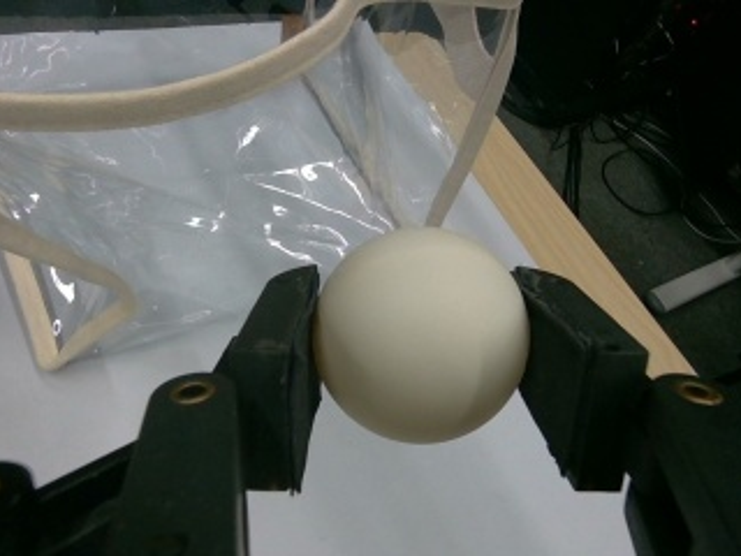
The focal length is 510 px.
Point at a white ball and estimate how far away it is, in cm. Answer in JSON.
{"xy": [420, 325], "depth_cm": 8.2}
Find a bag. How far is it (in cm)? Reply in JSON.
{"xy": [174, 158], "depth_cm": 35.5}
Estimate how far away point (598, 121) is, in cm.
168.4
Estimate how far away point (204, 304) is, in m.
0.303
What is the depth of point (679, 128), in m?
1.623
